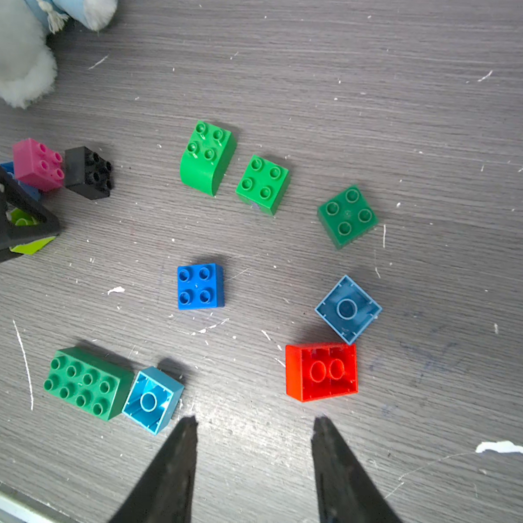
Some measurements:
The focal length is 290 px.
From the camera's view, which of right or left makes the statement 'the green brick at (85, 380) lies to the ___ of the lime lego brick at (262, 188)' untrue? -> Right
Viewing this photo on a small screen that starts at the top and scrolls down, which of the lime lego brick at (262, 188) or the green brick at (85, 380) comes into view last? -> The green brick
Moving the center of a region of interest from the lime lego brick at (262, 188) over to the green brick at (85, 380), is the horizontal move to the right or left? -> Left
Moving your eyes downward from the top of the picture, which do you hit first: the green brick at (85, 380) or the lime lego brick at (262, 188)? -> The lime lego brick
